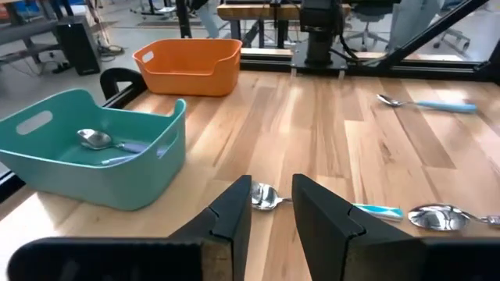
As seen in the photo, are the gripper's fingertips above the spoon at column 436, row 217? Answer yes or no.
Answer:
Yes.
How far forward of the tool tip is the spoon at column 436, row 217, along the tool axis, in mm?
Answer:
Roughly 120 mm ahead of the tips.
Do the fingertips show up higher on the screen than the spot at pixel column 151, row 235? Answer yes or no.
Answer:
Yes.
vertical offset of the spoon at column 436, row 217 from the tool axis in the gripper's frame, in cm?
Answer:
Go 10.4 cm down.
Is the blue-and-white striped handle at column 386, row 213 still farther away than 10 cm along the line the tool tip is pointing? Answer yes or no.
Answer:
yes
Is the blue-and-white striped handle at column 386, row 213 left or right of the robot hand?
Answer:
I'd say right.
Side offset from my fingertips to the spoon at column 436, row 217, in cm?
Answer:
From here, 17.9 cm right.
